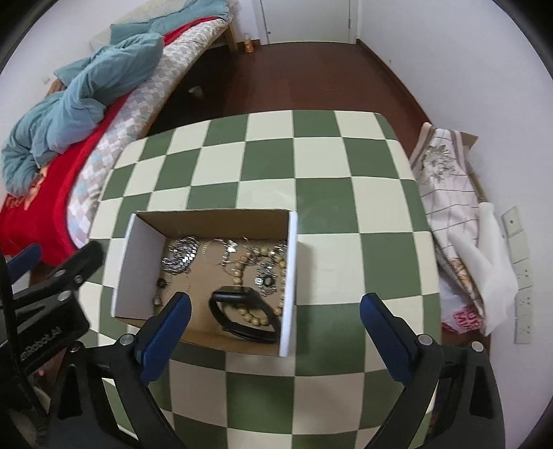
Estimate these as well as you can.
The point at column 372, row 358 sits 18.6 centimeters from the camera.
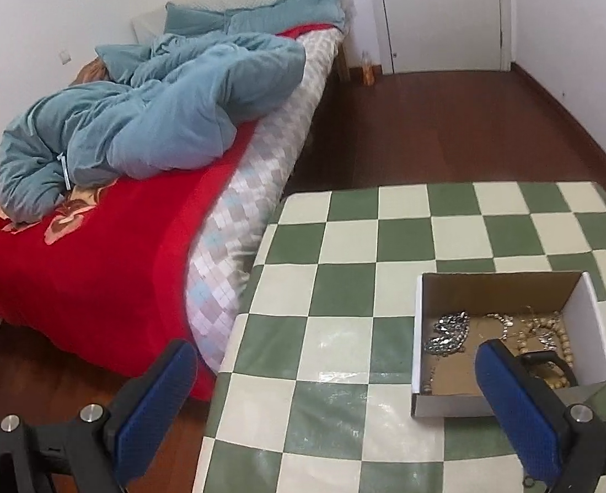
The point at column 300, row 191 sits 134.2 centimeters from the camera.
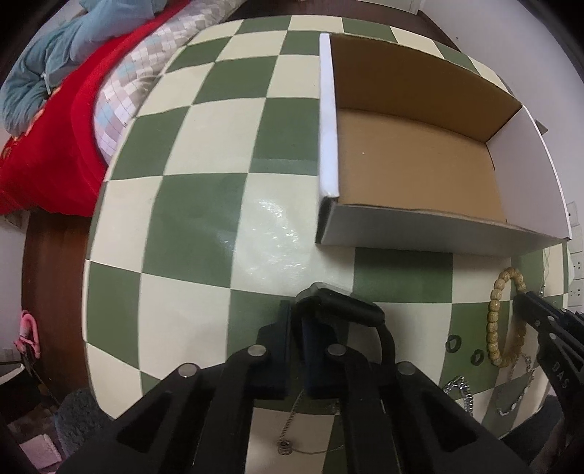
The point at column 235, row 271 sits 13.8 centimeters from the camera.
